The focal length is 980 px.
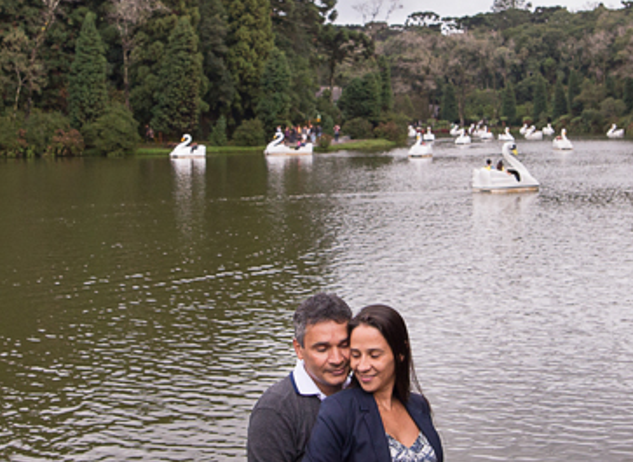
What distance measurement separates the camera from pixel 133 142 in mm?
40846

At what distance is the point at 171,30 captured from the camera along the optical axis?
1656 inches

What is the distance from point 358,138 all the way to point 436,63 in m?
15.9

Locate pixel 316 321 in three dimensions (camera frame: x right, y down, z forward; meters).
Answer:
(0.00, 0.23, 2.57)

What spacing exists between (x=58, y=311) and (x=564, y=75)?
5873cm

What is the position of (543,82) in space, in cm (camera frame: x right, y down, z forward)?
(1490, -978, 6366)

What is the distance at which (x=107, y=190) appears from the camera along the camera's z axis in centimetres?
2446

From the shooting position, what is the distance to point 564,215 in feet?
65.9

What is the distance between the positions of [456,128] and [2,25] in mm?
27619

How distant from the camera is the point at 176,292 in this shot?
12.0 m

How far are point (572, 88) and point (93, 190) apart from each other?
154 ft

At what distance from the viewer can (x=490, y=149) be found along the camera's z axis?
160 feet

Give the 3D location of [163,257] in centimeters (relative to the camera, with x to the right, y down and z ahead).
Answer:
(-227, 37, 1448)

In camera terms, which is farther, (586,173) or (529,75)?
(529,75)

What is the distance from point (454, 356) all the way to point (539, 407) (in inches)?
63.7

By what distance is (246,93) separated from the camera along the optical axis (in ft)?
146

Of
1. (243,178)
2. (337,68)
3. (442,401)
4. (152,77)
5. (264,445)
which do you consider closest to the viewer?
(264,445)

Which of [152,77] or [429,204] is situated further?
[152,77]

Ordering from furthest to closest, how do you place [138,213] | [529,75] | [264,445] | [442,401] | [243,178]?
1. [529,75]
2. [243,178]
3. [138,213]
4. [442,401]
5. [264,445]

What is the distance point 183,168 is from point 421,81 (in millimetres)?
32921

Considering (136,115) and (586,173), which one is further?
(136,115)

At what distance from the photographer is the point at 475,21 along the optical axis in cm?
7196

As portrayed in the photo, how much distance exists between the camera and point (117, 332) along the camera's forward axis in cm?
1004
